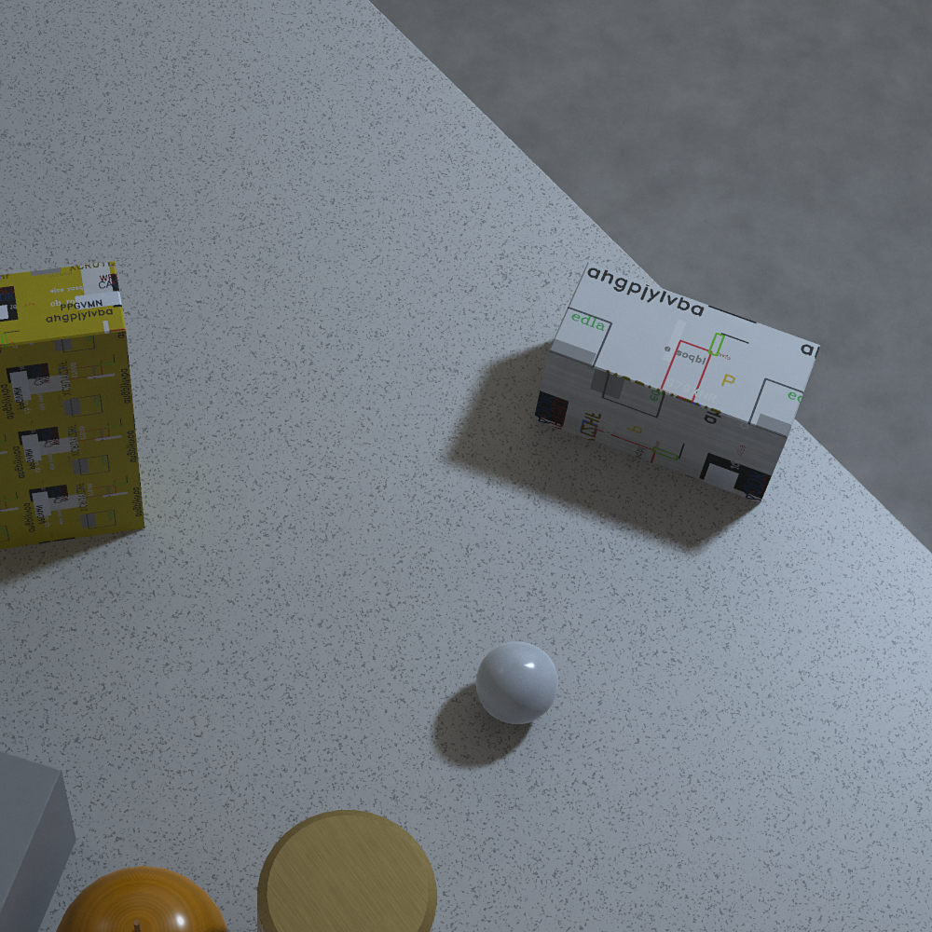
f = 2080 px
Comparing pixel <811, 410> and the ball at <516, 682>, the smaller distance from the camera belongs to the ball at <516, 682>.
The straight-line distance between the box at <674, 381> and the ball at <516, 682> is 177 millimetres.
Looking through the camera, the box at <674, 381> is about 1046 millimetres away.
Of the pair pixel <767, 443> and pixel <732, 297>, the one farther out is pixel <732, 297>.
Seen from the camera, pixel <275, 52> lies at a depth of 1222 millimetres.
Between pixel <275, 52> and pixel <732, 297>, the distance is 1157 millimetres.
